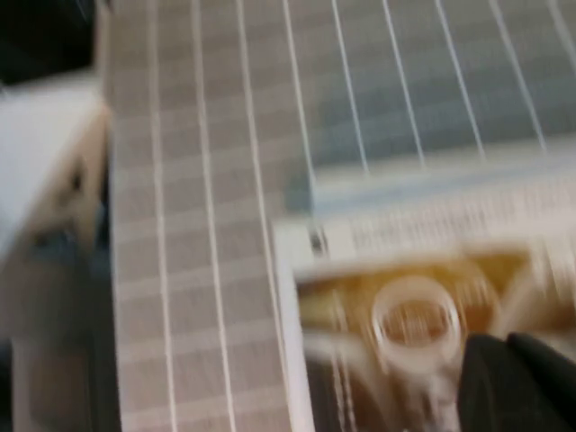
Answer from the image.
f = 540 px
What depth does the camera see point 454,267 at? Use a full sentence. The distance from the camera to point 454,267 is 257 mm.
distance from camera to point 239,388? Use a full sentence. Seen from the camera, point 239,388 lies at a depth of 304 mm.
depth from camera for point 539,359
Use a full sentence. From the lens, point 539,359 is about 101 mm away.
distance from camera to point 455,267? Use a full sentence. Measured from the camera, point 455,267 is 257 mm away.
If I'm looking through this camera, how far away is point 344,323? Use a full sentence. The camera's distance to point 344,323 comes out to 259 mm.
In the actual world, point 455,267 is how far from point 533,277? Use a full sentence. The distance separating point 455,267 and point 533,277 is roughly 33 mm.
